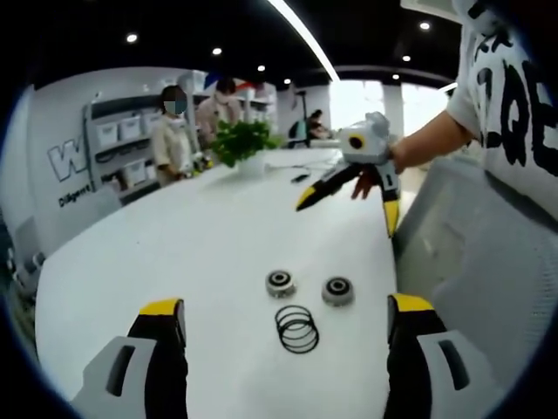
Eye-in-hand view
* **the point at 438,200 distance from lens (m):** 0.229
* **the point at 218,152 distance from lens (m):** 0.814
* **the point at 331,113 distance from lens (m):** 4.237
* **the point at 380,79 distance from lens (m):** 3.278
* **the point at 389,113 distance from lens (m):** 3.516
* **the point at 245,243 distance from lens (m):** 0.367
